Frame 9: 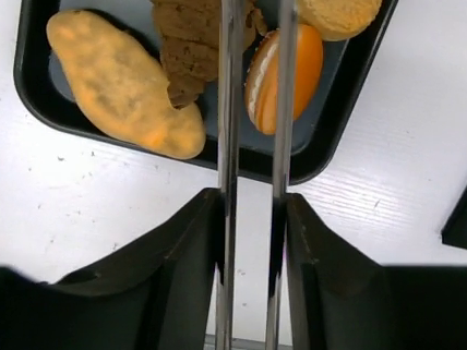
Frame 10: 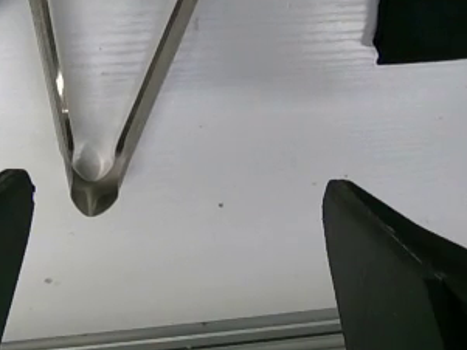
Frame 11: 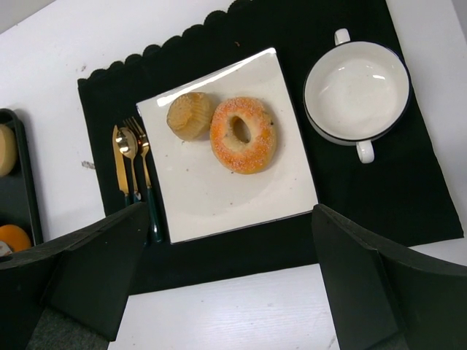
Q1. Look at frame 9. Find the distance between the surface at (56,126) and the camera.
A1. roughly 12.4 inches

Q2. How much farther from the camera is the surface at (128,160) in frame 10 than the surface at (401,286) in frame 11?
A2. 8.7 inches

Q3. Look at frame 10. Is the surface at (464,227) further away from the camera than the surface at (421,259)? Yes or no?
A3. yes

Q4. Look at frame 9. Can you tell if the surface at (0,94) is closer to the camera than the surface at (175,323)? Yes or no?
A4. no

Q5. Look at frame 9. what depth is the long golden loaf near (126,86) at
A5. roughly 11.4 inches

